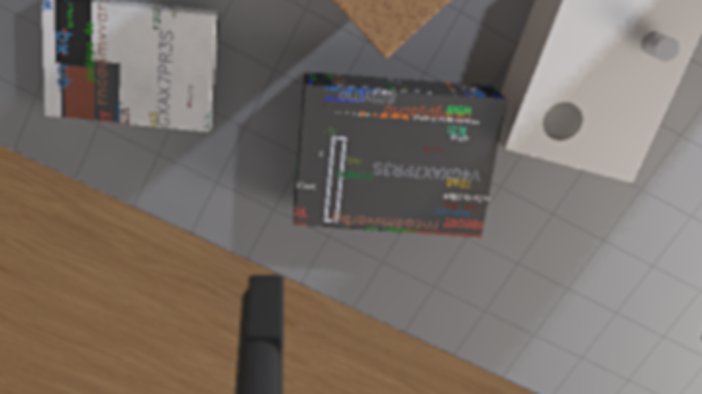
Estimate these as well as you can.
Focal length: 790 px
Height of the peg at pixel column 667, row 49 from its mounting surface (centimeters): 1.7
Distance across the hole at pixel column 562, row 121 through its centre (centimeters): 2.1
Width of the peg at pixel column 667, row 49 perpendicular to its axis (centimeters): 1.1
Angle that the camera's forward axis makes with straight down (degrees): 21
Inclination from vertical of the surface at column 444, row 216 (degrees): 90
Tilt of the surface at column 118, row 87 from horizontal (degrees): 0
